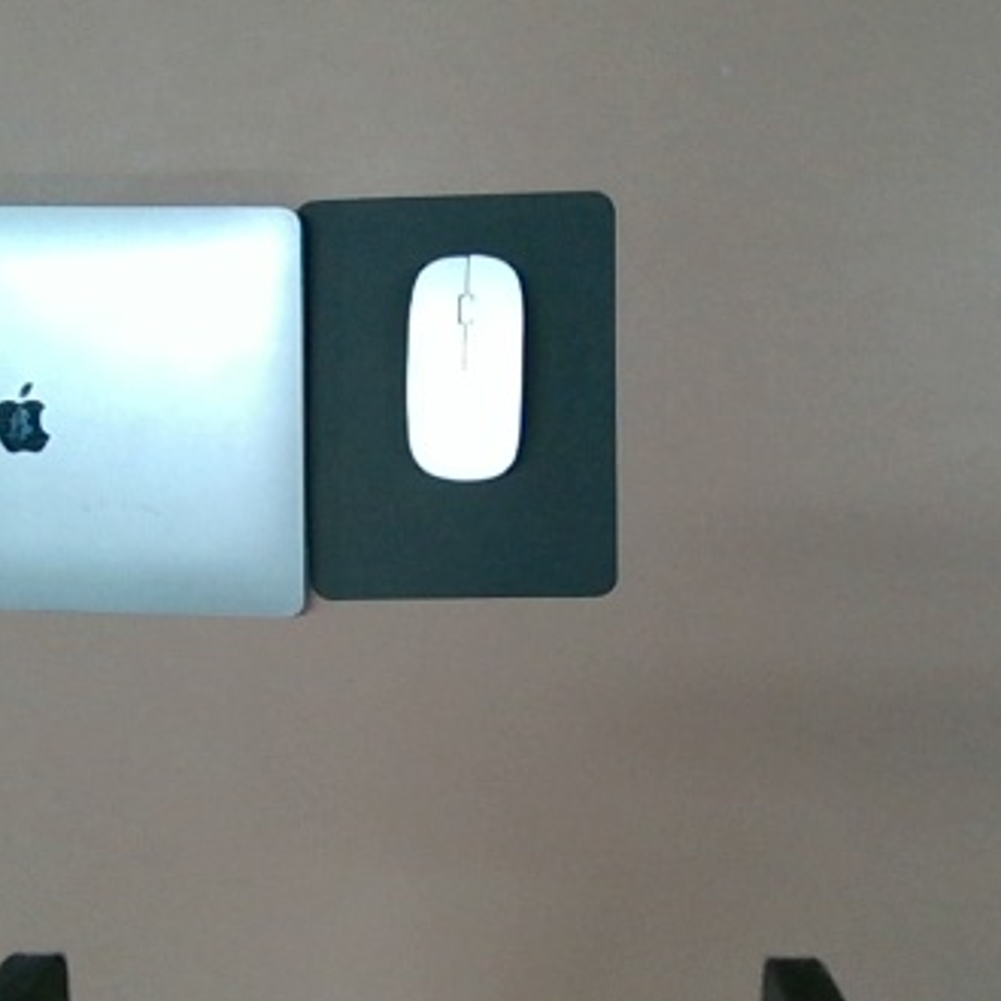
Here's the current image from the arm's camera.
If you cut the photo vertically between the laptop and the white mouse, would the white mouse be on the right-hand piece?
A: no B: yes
B
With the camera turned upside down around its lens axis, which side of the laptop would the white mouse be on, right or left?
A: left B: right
A
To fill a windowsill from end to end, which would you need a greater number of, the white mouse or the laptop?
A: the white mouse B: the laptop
A
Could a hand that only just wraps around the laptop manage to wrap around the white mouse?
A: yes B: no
A
